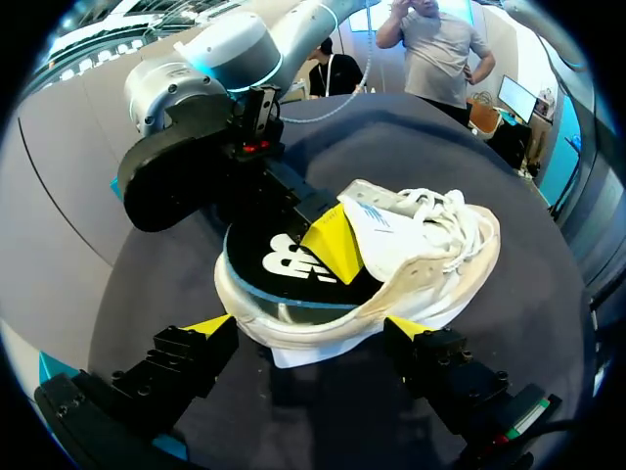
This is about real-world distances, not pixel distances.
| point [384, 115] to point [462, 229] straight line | 0.55 m |
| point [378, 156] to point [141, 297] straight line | 0.51 m |
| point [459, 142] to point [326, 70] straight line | 1.32 m |
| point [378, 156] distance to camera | 0.37 m |
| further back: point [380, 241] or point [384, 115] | point [384, 115] |
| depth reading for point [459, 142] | 0.37 m |
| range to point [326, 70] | 1.17 m |
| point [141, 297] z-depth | 0.26 m |
